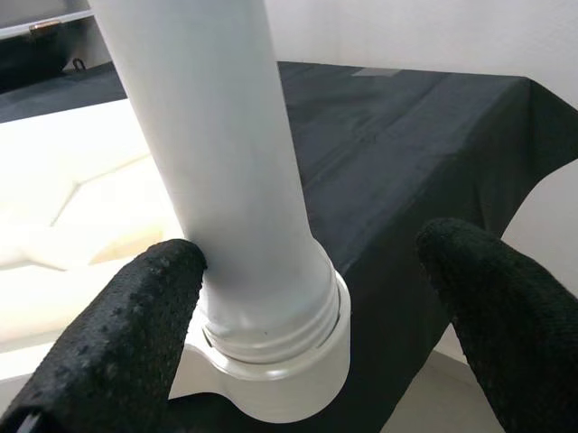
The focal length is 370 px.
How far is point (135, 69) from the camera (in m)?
0.076
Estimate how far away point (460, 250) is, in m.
0.084
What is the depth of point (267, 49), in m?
0.088
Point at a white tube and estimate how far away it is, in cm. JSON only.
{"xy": [193, 59], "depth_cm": 7.3}
